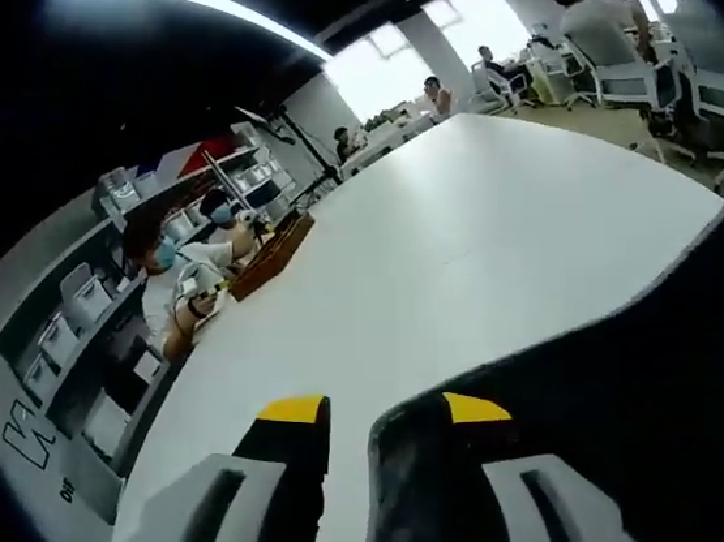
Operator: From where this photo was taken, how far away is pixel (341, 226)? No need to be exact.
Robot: 71 centimetres.
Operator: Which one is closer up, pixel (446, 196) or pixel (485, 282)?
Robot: Pixel (485, 282).
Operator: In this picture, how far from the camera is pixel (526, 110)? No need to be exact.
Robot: 326 centimetres.
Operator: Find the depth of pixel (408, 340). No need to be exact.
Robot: 23 centimetres.
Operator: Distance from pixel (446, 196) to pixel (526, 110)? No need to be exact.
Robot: 449 centimetres.
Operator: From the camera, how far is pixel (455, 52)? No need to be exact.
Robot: 361 centimetres.
